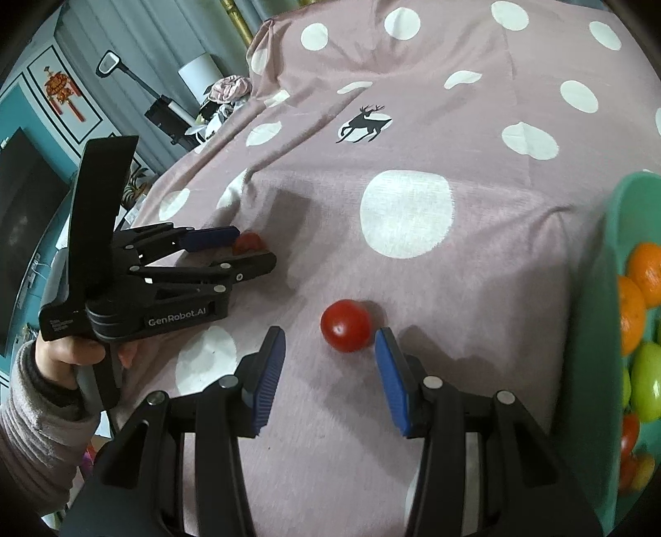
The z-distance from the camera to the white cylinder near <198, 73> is 28.9 in.
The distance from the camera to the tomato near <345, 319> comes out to 5.2 in.
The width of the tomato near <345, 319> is 1.1 in.
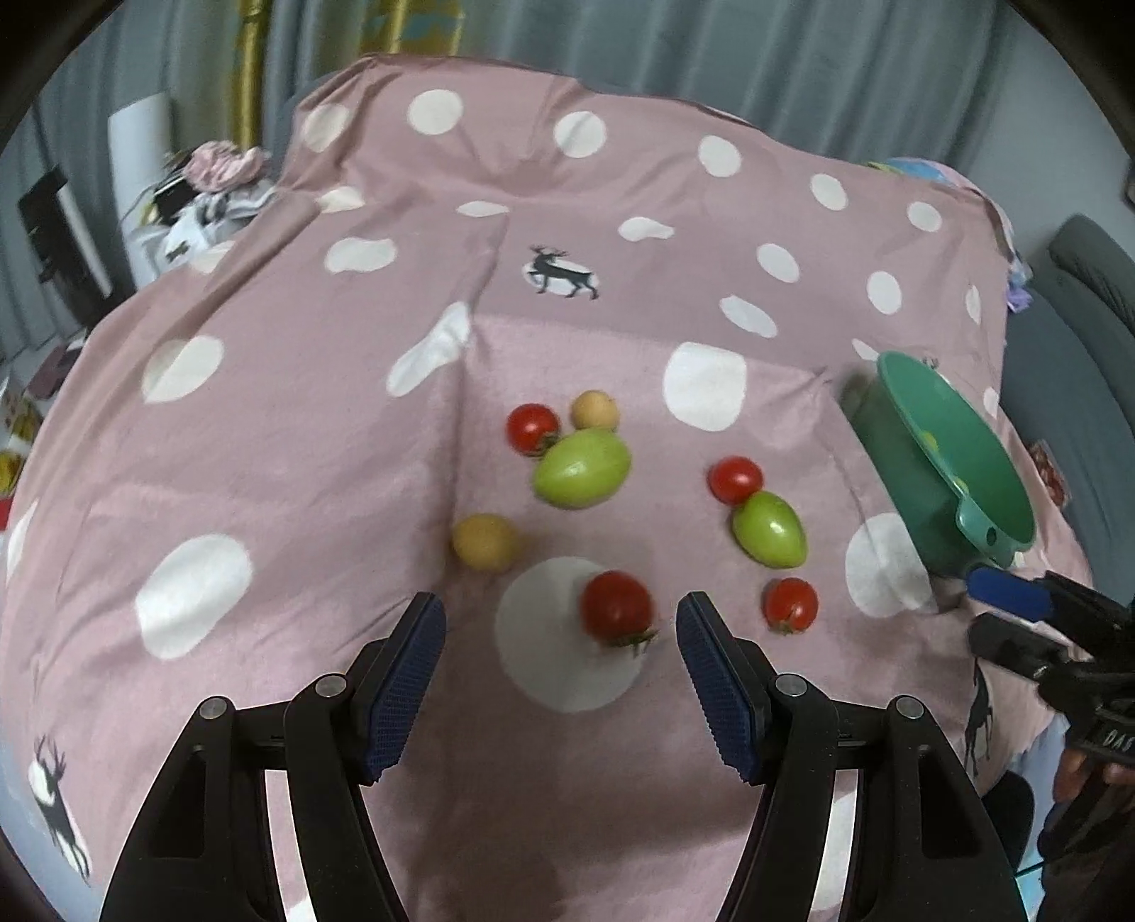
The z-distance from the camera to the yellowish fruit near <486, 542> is 6.9 in.
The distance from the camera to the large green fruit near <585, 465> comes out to 7.8 in.
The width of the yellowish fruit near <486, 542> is 1.1 in.
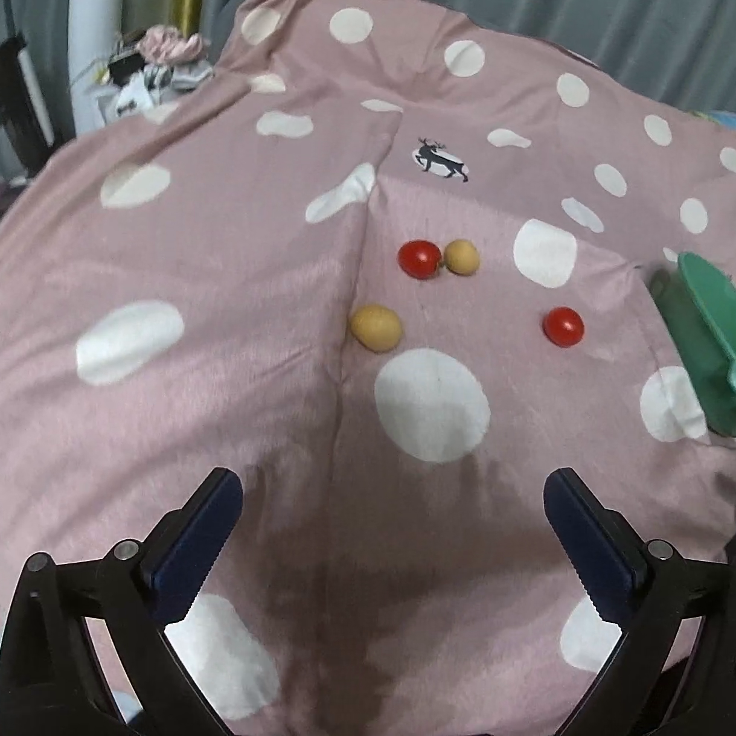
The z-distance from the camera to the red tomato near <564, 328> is 9.7 in.
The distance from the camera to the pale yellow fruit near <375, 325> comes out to 7.8 in.
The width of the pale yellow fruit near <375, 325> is 1.2 in.
